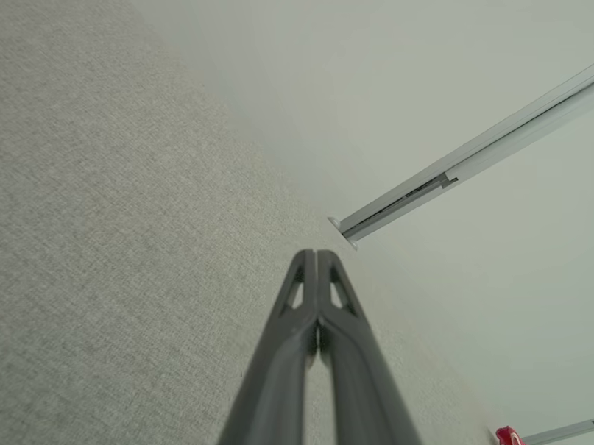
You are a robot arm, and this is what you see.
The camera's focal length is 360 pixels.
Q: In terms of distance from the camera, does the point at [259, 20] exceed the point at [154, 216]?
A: Yes
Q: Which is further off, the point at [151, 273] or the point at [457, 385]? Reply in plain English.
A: The point at [457, 385] is the farther one.
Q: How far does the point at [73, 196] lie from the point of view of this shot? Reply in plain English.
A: I'd say 0.193 m.
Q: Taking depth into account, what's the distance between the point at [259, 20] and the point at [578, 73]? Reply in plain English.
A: Looks like 0.582 m.
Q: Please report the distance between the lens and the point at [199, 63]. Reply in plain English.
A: The depth is 0.711 m.
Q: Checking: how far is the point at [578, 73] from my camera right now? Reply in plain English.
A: It's 0.602 m away.
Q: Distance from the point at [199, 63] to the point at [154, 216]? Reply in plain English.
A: Around 0.579 m.
